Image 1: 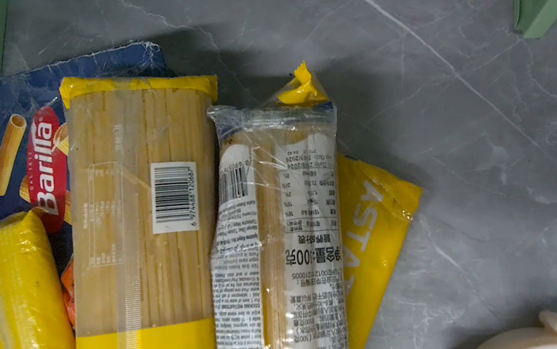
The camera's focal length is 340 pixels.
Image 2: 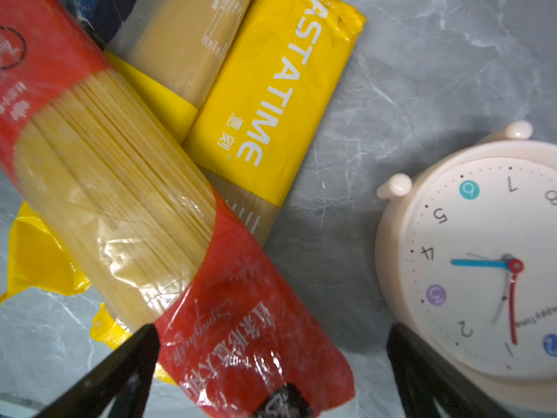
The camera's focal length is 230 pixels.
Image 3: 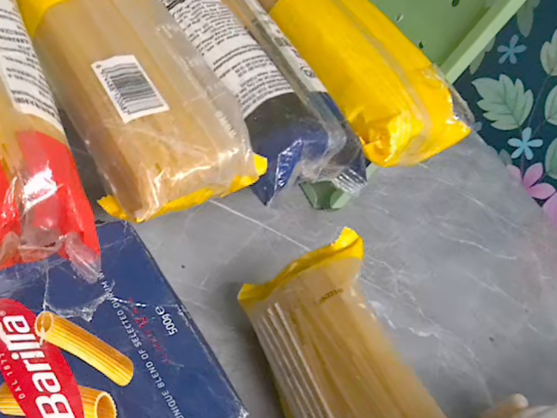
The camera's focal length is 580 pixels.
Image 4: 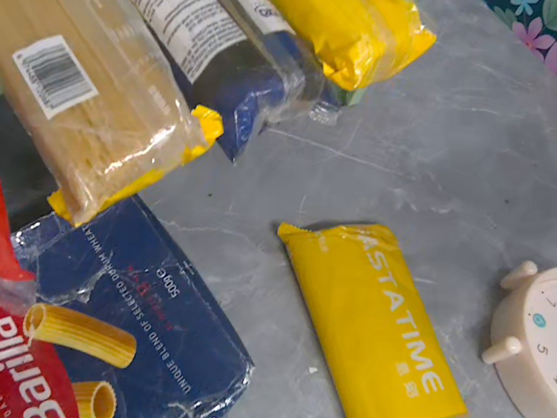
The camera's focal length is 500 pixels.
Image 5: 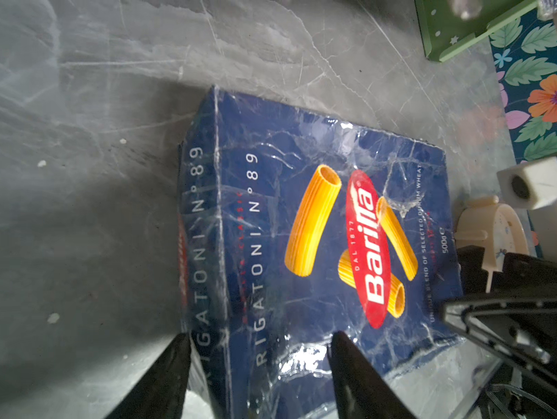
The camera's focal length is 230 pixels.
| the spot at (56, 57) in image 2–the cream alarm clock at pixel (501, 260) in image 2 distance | 0.251 m |
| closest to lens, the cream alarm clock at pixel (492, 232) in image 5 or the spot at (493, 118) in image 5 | The cream alarm clock at pixel (492, 232) in image 5 |
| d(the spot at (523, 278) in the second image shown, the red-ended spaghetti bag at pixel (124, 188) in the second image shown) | 0.211 m |
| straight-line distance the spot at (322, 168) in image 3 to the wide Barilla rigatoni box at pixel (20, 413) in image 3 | 0.205 m |
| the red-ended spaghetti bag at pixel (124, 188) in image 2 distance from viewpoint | 0.113 m |
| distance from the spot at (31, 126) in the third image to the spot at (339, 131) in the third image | 0.174 m |
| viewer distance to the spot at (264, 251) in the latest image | 0.104 m |
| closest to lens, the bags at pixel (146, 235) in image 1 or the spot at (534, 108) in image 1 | The bags at pixel (146, 235) in image 1 |
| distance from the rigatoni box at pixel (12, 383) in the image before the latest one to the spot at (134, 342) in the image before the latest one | 0.062 m |
